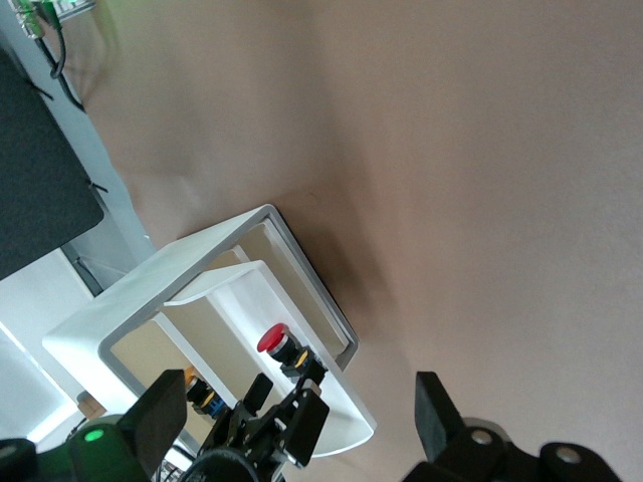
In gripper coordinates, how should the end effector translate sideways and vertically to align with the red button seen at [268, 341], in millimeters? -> Left by 51 mm, down by 66 mm.
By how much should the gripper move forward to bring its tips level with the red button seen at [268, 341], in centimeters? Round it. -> Roughly 26 cm.
